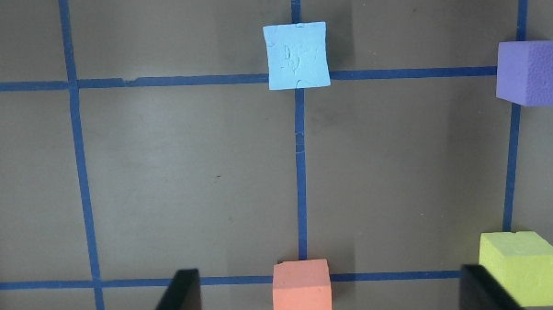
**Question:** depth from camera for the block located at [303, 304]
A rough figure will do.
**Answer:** About 446 millimeters.

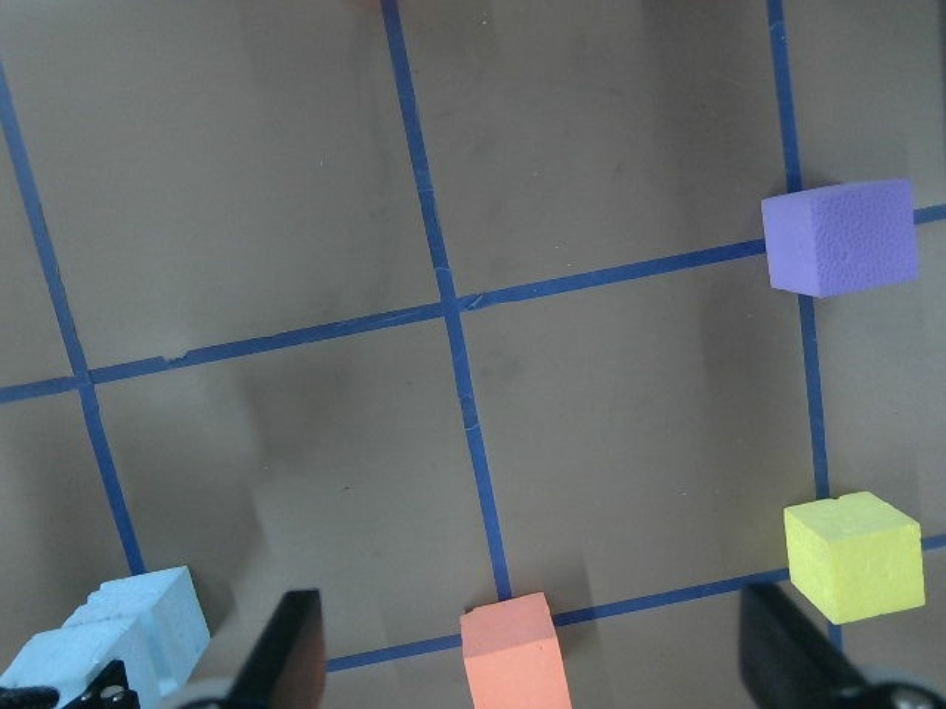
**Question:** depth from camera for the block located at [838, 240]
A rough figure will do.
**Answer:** About 393 millimeters.

